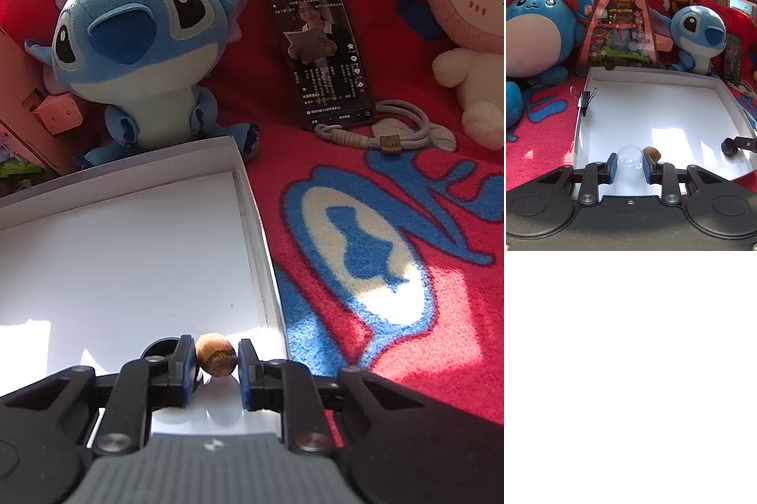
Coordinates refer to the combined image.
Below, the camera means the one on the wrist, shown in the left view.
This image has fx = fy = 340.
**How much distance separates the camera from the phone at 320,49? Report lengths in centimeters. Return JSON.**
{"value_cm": 28.8}

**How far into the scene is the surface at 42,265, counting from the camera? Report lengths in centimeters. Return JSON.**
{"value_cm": 23.3}

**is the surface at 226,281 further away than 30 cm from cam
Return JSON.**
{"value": false}

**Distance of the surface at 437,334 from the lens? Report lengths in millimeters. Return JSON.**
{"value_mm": 172}

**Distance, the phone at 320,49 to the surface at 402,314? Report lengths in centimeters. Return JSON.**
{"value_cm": 25.6}

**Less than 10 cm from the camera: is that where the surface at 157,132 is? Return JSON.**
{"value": false}

